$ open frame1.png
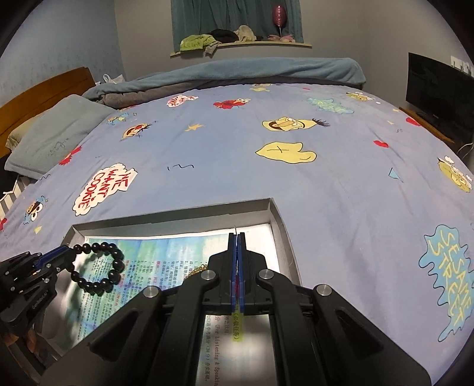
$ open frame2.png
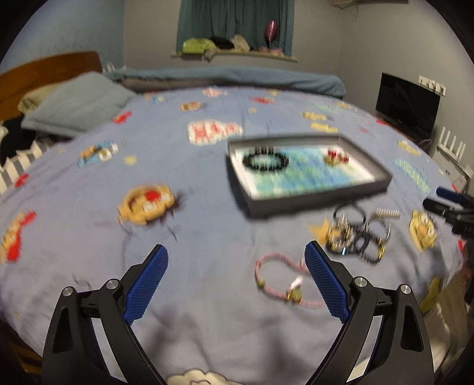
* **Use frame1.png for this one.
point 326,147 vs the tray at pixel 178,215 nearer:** the tray at pixel 178,215
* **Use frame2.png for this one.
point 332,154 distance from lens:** 14.9 in
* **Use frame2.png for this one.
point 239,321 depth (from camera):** 5.7 in
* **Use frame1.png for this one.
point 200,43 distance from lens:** 57.3 in
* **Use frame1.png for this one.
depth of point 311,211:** 7.7 in
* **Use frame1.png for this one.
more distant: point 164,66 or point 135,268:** point 164,66
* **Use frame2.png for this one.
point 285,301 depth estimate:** 6.3 in
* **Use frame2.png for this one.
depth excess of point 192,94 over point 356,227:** 25.0 in
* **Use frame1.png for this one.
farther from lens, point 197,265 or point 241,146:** point 241,146
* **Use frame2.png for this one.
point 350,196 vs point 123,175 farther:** point 123,175
